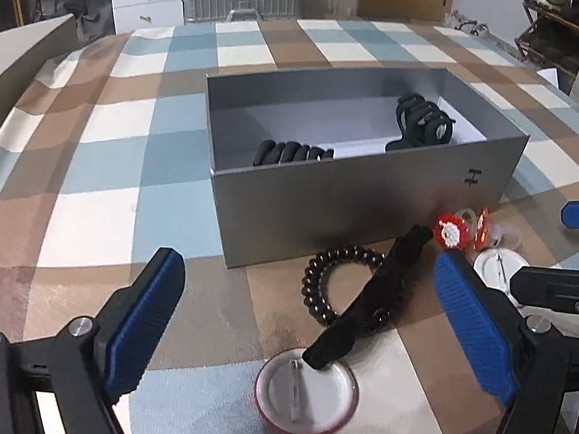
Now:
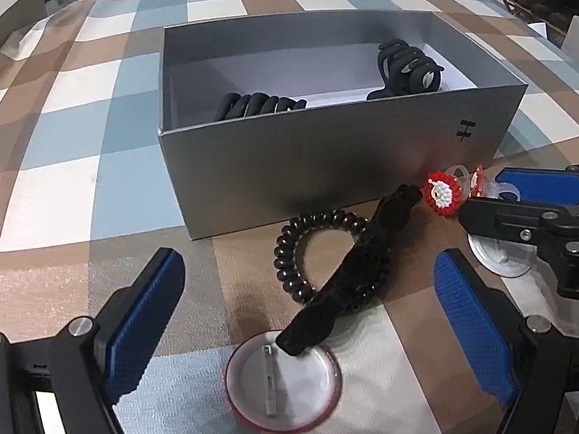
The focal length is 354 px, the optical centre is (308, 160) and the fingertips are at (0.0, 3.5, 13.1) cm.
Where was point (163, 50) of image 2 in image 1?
[208, 99]
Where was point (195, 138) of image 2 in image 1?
[238, 180]
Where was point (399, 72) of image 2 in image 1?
[415, 124]
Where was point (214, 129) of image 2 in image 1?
[255, 173]
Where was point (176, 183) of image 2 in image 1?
[220, 219]
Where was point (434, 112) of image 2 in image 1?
[445, 162]
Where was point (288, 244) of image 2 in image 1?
[314, 275]
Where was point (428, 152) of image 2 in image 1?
[439, 197]
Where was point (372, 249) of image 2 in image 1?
[388, 278]
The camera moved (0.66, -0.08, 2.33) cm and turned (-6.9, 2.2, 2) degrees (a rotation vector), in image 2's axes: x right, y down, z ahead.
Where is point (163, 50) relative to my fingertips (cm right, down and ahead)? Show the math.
In image 1: (208, 99)
Lens distortion: too large to triangulate
Depth by eye ≈ 15.6 cm
Right of the camera ≈ -7.1 cm
Down from the camera ≈ -5.4 cm
Offset = (right, down, depth) − fingertips = (-7.1, -5.4, 15.6) − (0.0, 3.5, 13.1) = (-7.1, -8.9, 2.5) cm
Would the fingertips close on that exact spot? no
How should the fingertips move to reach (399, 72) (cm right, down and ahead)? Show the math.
In image 1: (415, 124)
Lens distortion: small
With the camera's turn undone = (415, 124) rotated by (6.9, -2.2, -2) degrees = (400, 77)
Parallax in y = 77 − 72 = 5 px, too small to triangulate
Depth by eye ≈ 21.5 cm
Right of the camera ≈ 5.8 cm
Down from the camera ≈ -5.6 cm
Offset = (right, down, depth) − fingertips = (5.8, -5.6, 21.5) − (0.0, 3.5, 13.1) = (5.8, -9.1, 8.4) cm
Would the fingertips close on that exact spot? no
